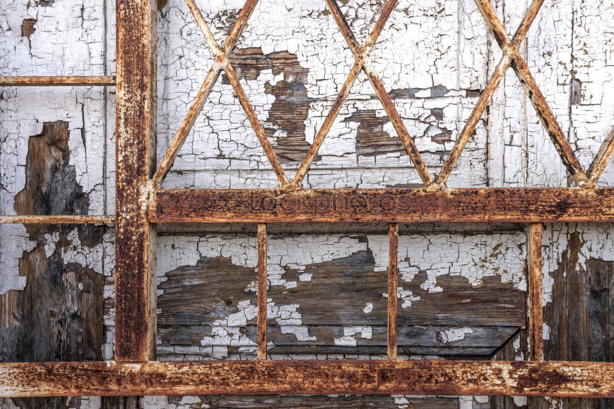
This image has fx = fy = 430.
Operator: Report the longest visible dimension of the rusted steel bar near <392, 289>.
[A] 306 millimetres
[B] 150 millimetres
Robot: B
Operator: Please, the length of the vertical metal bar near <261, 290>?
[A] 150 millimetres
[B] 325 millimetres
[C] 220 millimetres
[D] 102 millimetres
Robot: A
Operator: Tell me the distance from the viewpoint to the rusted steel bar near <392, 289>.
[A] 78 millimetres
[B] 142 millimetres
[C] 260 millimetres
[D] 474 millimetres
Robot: D
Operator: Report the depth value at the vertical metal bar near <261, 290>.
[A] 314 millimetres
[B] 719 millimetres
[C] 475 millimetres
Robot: C
